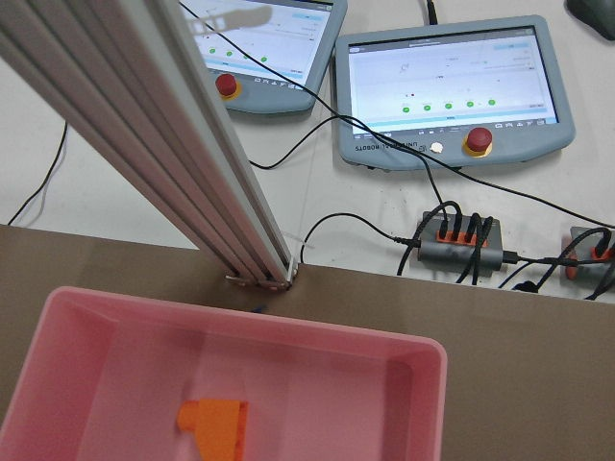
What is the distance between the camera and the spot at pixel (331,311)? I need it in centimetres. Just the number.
43.9
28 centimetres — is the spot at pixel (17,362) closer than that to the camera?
no
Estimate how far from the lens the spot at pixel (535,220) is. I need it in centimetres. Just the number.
56.4
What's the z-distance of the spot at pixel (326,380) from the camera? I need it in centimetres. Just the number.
41.7
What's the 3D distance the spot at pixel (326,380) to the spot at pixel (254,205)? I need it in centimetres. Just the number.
20.6
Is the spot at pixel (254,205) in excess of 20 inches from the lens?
no
